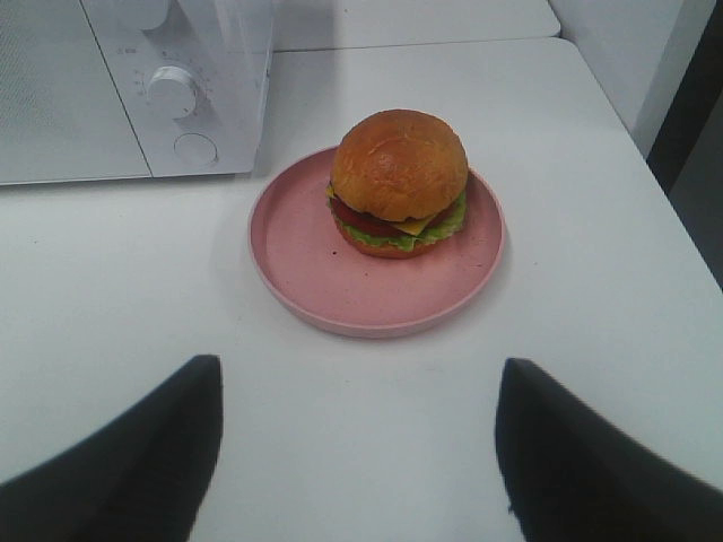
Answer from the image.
[INFO] lateral correction for the burger seen at x=400, y=169 (meters; use signs: + is right): 0.032
[INFO] closest to fingertips between the round button seen at x=194, y=149 and the pink plate seen at x=347, y=293: pink plate
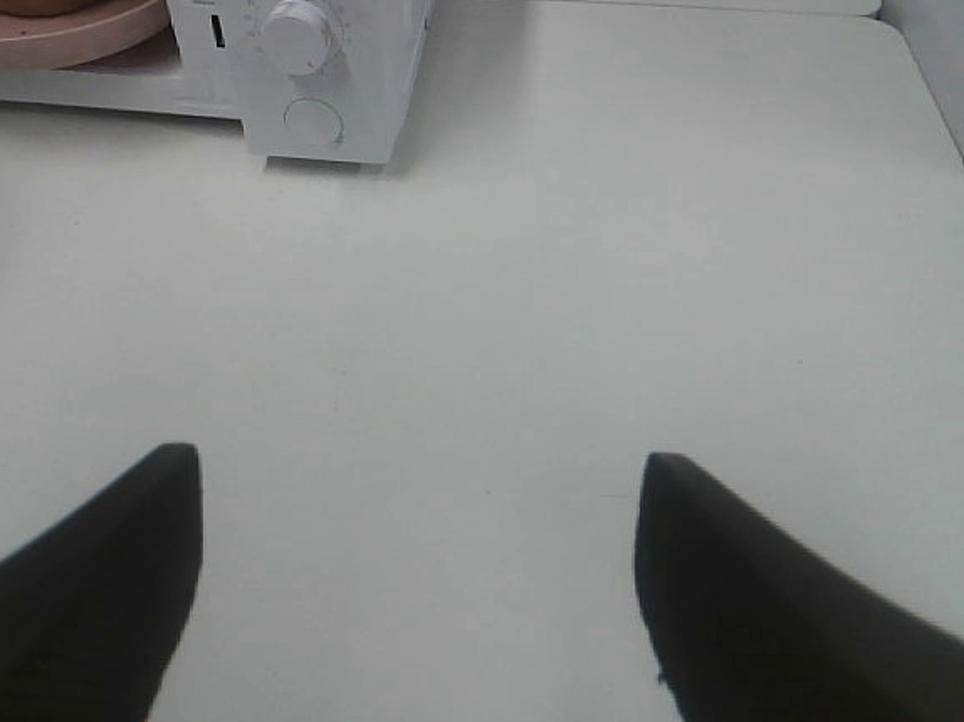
[INFO] lateral correction for the microwave seen at x=298, y=17 (meters; count right as positive): -0.058
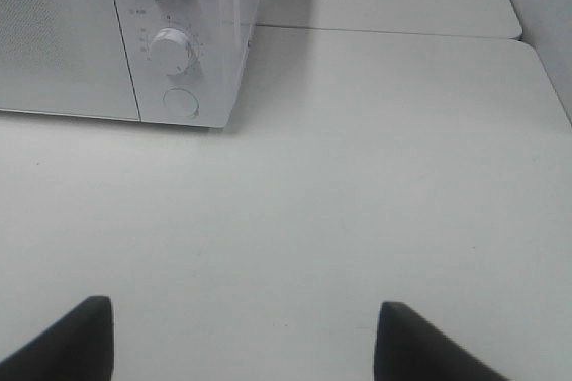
[INFO] lateral correction for the round button seen at x=180, y=102 (meters; count right as positive): -0.058
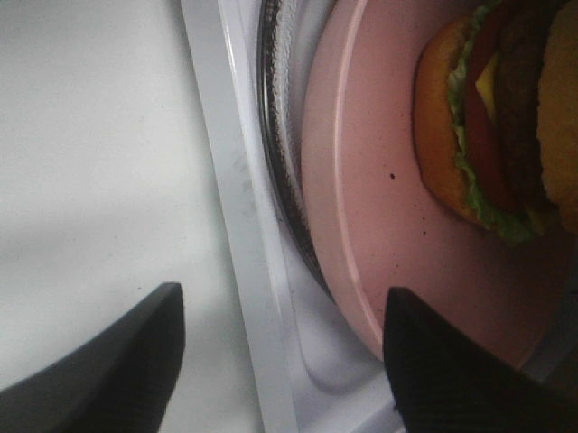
[INFO] lateral correction for the burger seen at x=497, y=94 (meters; use signs: + is right): 0.087
